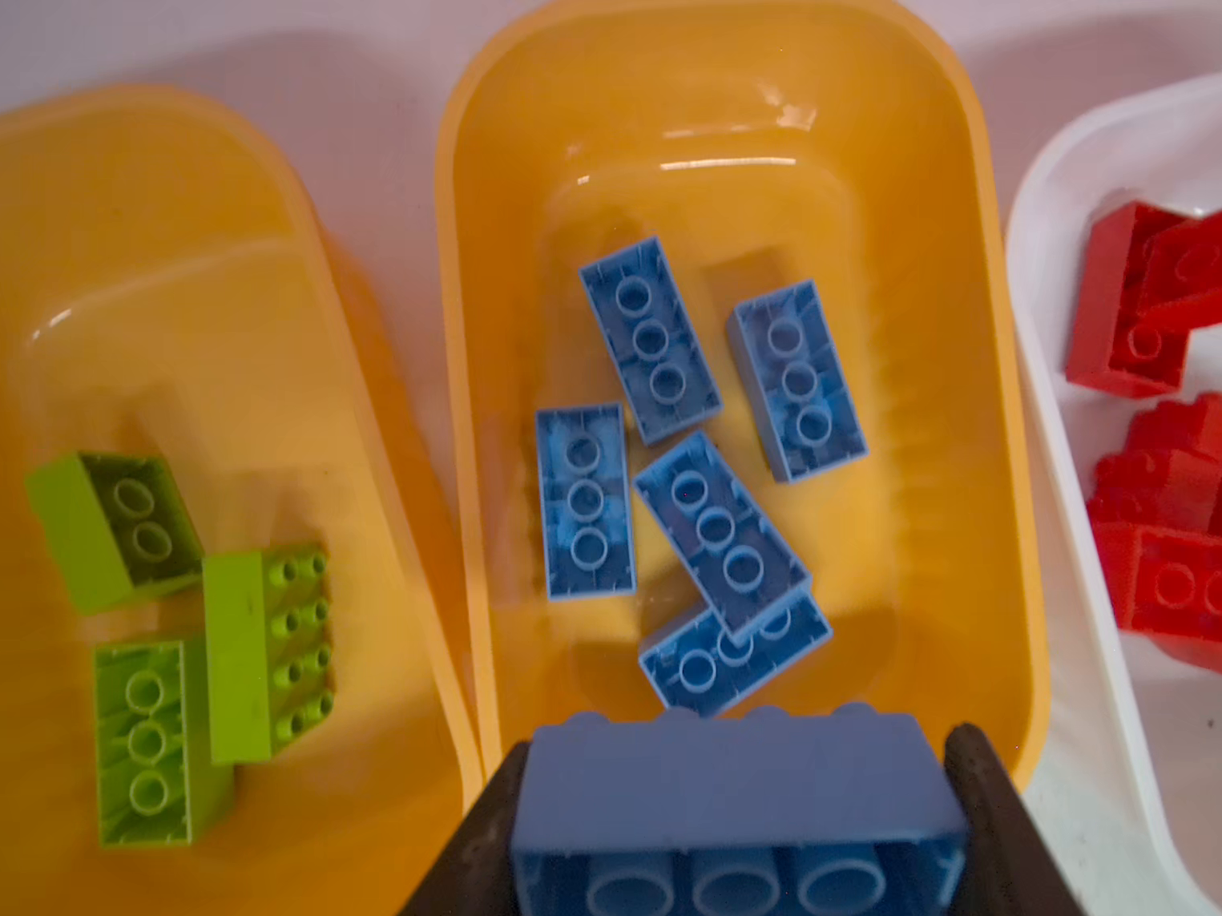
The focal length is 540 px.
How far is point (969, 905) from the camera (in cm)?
6.9
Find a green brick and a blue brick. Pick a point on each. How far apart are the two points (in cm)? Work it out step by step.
Green brick: pixel (124, 546), depth: about 18.0 cm
Blue brick: pixel (765, 836), depth: about 7.3 cm
Gap in the image plane: about 19.6 cm
Depth gap = 18.0 - 7.3 = 10.7 cm
Total distance = sqrt(gap in the image plane^2 + depth gap^2) = sqrt(19.6^2 + 10.7^2) = 22.3 cm
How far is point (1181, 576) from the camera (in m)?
0.171
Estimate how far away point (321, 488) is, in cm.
21.0
